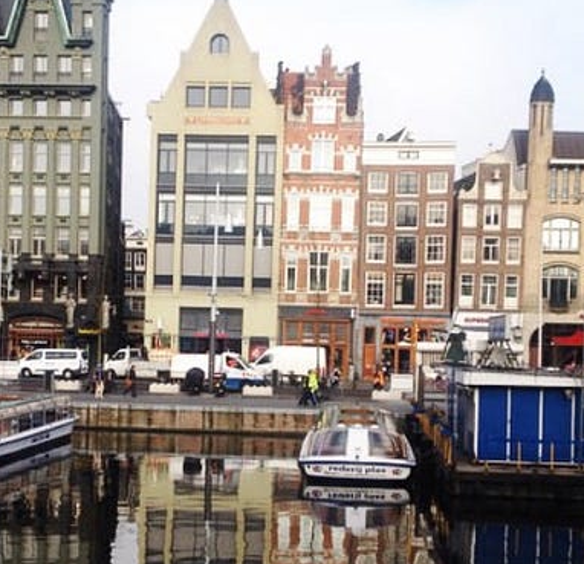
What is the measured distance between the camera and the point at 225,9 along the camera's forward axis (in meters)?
64.3

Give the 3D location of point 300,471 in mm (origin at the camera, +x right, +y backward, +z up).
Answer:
(248, -33104, -5543)

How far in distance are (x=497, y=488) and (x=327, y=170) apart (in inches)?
1454

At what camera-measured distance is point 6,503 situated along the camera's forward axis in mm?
27215

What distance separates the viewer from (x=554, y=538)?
2530cm

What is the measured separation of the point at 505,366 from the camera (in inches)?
1372

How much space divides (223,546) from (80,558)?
314 centimetres

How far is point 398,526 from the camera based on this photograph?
85.2 ft

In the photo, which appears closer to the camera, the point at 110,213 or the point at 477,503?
the point at 477,503

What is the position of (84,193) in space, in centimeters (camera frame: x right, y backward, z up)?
(-1193, -6555, 510)

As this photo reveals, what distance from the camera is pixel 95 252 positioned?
65.0m

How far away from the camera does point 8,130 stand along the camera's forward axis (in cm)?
6590

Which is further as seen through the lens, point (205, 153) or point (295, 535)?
point (205, 153)

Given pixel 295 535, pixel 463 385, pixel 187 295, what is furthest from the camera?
pixel 187 295

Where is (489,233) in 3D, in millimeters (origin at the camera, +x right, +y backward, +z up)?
(10677, -62417, 2612)

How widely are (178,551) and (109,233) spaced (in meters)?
48.8

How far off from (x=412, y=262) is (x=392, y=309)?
282 centimetres

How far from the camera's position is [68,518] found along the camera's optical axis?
1005 inches

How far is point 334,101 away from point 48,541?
1755 inches

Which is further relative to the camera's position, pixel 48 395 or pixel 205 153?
pixel 205 153

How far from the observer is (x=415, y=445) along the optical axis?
4001 cm

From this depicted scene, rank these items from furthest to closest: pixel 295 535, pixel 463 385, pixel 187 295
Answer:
1. pixel 187 295
2. pixel 463 385
3. pixel 295 535

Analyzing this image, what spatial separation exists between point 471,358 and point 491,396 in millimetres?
13267
